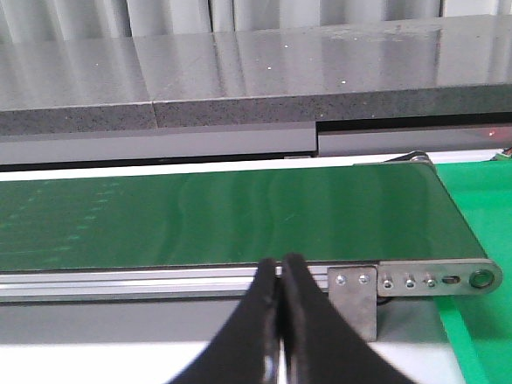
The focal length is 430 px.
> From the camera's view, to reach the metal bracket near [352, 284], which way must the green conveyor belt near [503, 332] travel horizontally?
Left.
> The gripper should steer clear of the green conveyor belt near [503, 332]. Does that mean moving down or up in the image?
Up.
